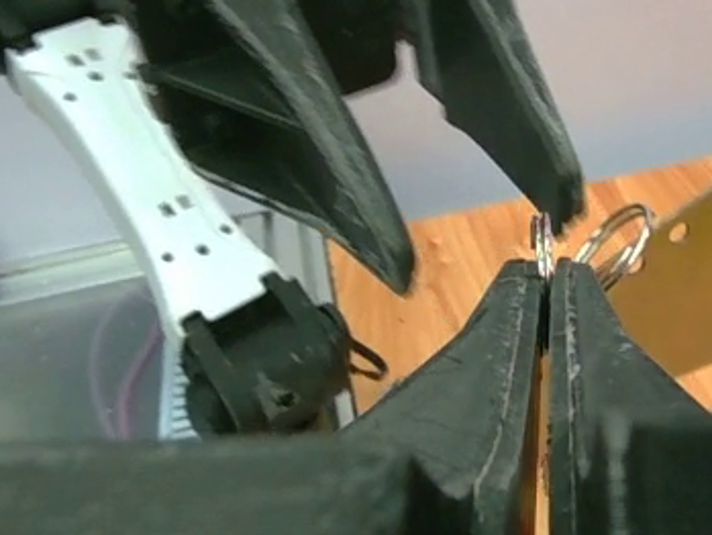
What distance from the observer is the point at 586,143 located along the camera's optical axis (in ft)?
2.729

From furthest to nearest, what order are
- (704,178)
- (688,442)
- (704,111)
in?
(704,111) → (704,178) → (688,442)

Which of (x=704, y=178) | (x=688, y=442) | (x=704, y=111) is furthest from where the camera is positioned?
(x=704, y=111)

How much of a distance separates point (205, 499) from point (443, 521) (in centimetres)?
1.5

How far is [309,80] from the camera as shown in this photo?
0.164 meters

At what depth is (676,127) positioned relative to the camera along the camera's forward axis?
829mm

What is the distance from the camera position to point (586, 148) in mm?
834

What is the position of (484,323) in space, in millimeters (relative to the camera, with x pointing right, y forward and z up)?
(17, 113, -7)

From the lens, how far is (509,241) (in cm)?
74.5

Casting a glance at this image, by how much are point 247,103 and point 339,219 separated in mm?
33

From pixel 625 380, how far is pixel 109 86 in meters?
0.476

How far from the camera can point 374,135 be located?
0.800 meters

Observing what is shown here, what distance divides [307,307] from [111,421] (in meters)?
0.233

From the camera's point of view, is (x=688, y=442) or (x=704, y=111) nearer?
(x=688, y=442)

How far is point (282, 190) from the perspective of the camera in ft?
0.646

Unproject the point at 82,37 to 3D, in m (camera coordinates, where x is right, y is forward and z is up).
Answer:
(-0.151, 0.527, 0.131)

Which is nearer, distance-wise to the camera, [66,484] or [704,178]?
[66,484]

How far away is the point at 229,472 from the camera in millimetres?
36

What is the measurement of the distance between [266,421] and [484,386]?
1.317 ft

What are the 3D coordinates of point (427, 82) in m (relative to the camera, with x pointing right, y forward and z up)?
(0.018, 0.216, 0.046)

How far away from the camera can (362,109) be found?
78.5cm

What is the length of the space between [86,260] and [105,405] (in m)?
0.173

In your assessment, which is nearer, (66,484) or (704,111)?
(66,484)
